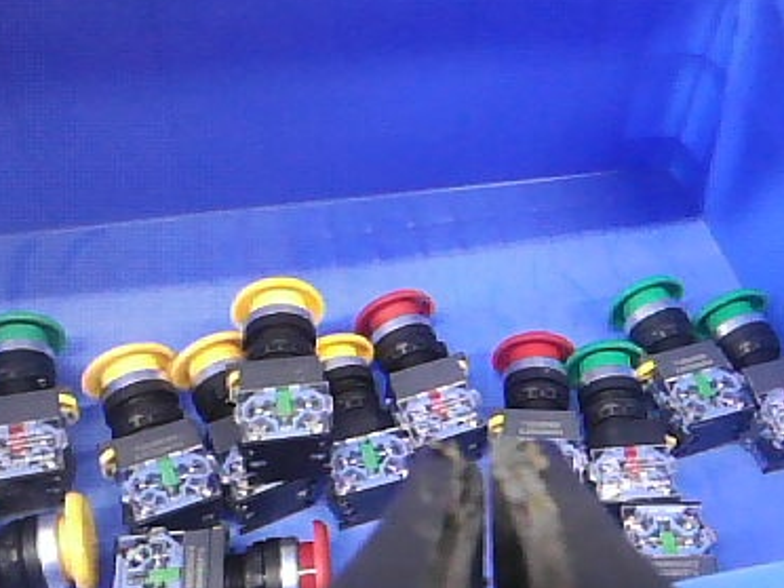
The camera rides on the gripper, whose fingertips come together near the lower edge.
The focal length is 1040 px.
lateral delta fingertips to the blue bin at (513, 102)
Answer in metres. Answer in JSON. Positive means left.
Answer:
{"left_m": -0.021}
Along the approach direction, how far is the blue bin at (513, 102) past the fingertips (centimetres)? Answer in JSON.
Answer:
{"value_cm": 42.0}
